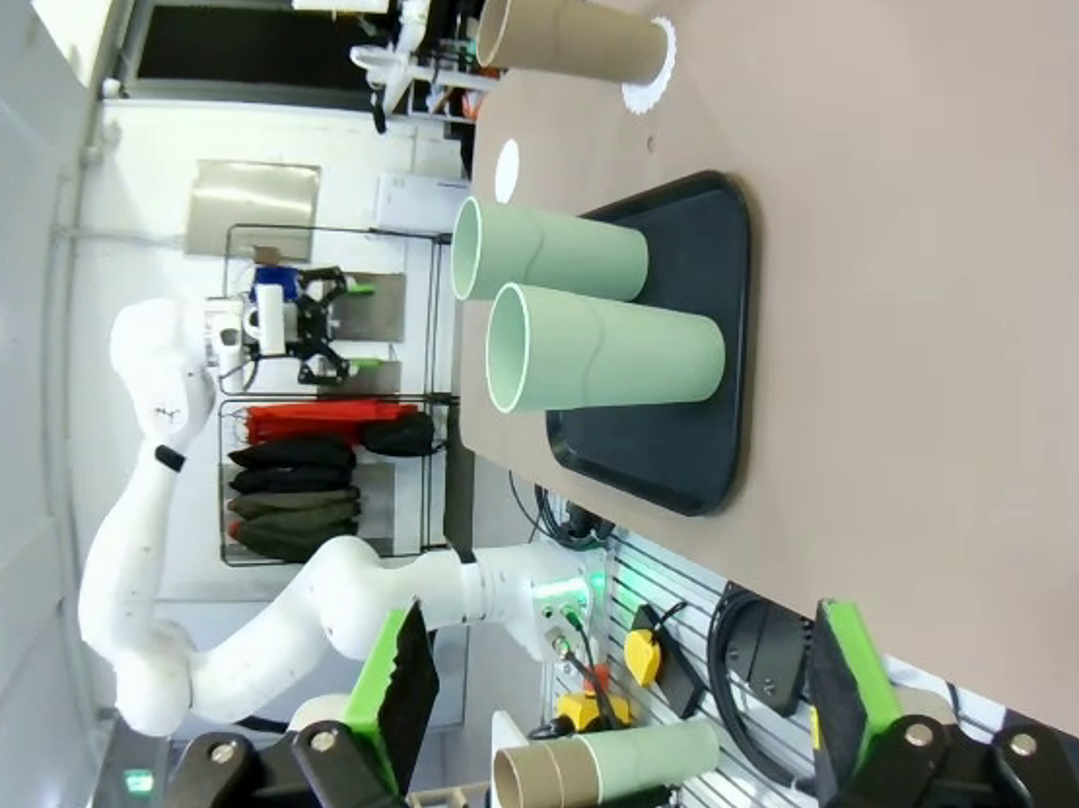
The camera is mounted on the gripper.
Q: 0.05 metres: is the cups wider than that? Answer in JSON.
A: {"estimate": true}
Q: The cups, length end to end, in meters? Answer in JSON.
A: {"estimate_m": 0.174}
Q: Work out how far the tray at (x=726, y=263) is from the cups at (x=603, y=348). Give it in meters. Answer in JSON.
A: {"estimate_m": 0.125}
